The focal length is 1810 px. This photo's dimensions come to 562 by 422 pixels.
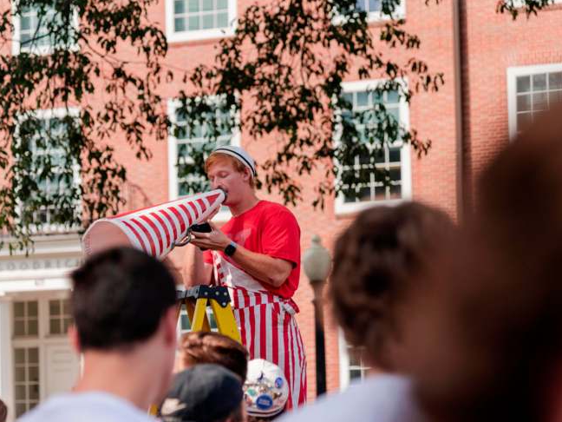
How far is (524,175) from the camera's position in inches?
52.3

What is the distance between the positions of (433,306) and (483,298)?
2.9 inches

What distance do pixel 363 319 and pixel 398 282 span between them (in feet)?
0.33

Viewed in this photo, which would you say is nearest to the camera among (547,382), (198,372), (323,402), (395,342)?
(547,382)

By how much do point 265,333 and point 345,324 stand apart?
5.11 meters

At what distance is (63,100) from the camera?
18876mm

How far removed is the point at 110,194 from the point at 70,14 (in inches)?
77.8

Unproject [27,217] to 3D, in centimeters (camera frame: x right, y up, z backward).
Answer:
(-266, -7, -1897)

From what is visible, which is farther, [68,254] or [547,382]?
[68,254]

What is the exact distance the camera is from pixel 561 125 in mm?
1325

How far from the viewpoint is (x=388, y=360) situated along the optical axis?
3249mm

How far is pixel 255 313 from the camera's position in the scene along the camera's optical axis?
8.64m

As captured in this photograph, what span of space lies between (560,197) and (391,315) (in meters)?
2.11

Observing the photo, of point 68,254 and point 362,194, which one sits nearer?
point 362,194

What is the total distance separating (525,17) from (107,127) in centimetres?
802

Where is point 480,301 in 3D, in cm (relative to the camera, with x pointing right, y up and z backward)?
(15, -7, -132)

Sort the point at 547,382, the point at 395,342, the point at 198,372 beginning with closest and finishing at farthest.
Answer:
the point at 547,382 → the point at 395,342 → the point at 198,372

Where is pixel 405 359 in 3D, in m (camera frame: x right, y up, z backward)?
(0.10, -0.12, -1.49)

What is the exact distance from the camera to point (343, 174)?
19.1m

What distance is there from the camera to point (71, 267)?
121 ft

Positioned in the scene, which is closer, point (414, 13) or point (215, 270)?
point (215, 270)

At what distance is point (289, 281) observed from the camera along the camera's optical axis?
8.74 metres

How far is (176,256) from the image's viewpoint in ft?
119
